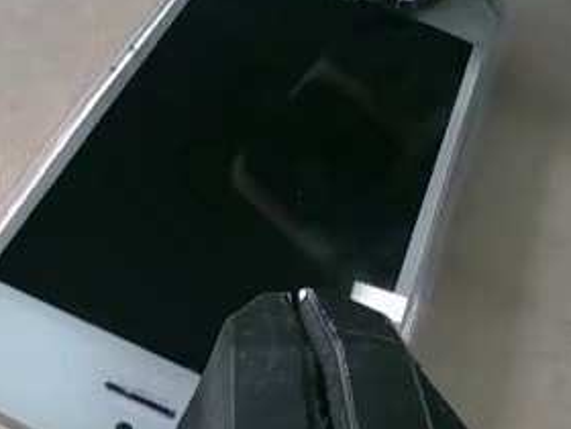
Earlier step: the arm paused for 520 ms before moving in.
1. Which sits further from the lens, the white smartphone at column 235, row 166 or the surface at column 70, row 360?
white smartphone at column 235, row 166
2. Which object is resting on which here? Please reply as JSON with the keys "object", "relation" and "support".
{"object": "white smartphone", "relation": "on", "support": "light brownish surface"}
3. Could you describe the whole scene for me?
A white smartphone with a dark, blank screen lies at an angle on a light brownish surface. Dark gripper jaws reach in from the bottom edge, and faint reflections show on the glass. Part of another dark object is just visible at the top edge.
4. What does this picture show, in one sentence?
It shows a close-up of a white phone with a dark screen lying on a beige-brown surface, with a black gripper in the foreground.
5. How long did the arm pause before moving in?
520 ms
